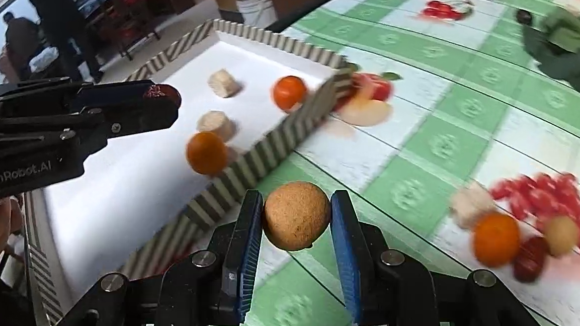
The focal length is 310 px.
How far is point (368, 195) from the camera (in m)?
0.198
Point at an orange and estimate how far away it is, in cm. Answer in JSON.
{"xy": [496, 234], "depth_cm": 12.7}
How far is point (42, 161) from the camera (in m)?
0.090
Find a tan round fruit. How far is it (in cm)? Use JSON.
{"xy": [297, 209], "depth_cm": 10.8}
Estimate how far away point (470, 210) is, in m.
0.144
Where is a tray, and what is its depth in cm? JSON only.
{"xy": [137, 207], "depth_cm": 23.7}
